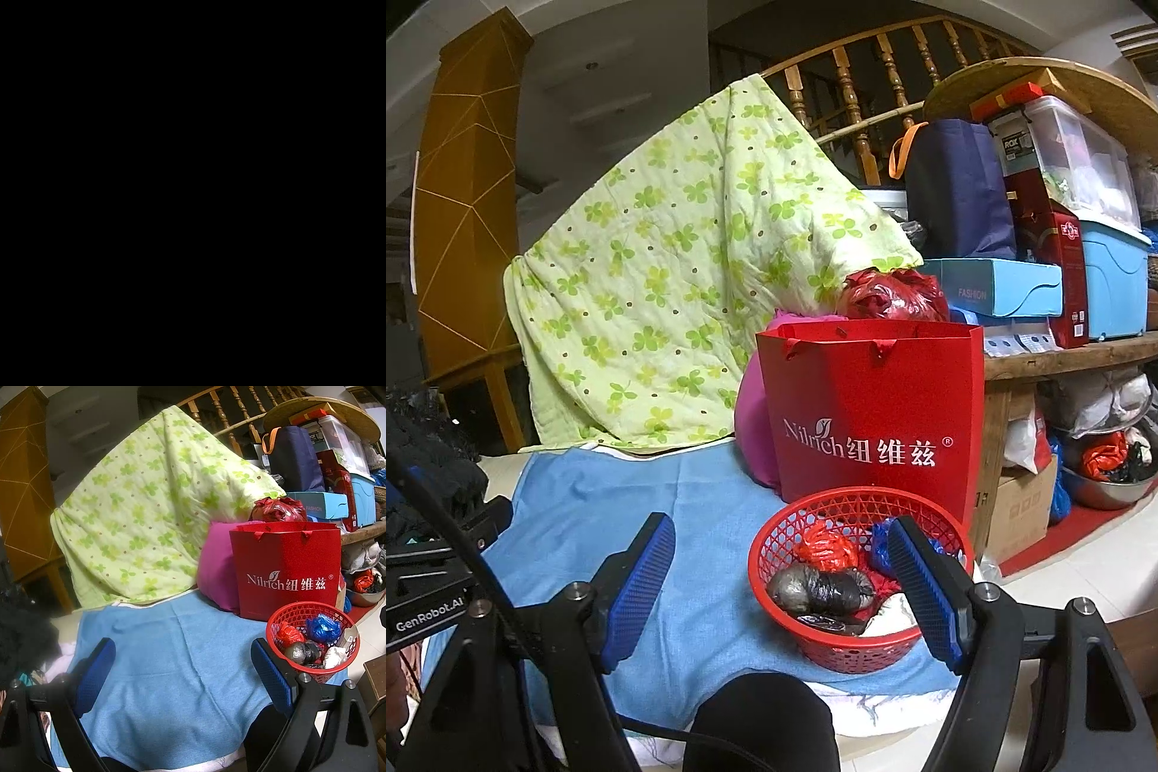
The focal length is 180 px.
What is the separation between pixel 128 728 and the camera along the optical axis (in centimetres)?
32.0

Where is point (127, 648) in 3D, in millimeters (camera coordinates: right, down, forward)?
(-260, 277, 656)

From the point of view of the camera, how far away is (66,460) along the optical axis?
2.328 meters

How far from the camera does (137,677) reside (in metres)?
0.498

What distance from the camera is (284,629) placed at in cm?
39.7

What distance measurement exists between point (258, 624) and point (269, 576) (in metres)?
0.199

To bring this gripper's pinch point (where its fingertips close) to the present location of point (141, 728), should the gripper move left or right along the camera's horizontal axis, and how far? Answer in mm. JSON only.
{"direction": "left", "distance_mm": 112}

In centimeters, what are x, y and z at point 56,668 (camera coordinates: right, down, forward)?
(-62.9, 41.0, 58.7)

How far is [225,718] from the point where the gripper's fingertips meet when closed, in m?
0.334

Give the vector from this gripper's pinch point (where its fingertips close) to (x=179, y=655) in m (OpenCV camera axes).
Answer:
(-0.035, 0.209, 0.432)

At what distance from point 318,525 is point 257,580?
0.272m

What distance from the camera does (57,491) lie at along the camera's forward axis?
266.9 centimetres

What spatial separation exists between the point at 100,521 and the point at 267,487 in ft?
3.456

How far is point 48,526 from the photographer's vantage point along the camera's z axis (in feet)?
3.161

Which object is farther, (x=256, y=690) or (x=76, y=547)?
(x=76, y=547)

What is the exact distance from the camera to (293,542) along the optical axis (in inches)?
16.20

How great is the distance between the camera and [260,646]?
0.332 feet

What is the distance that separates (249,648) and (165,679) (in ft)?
0.890

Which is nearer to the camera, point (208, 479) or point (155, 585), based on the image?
point (208, 479)

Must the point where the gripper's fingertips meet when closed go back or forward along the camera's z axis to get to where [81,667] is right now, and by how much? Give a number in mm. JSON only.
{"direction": "back", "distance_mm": 52}

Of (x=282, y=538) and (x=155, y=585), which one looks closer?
(x=282, y=538)

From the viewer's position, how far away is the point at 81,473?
2.744 m

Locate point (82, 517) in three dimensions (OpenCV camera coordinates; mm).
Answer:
(-763, -444, 1058)

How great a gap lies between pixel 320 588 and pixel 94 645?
36.05 inches

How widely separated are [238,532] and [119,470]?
1.056 meters

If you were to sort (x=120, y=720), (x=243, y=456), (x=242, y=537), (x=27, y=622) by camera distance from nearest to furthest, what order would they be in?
(x=120, y=720) → (x=242, y=537) → (x=27, y=622) → (x=243, y=456)

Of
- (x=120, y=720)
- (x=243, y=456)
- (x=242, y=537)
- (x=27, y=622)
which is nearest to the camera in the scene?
(x=120, y=720)
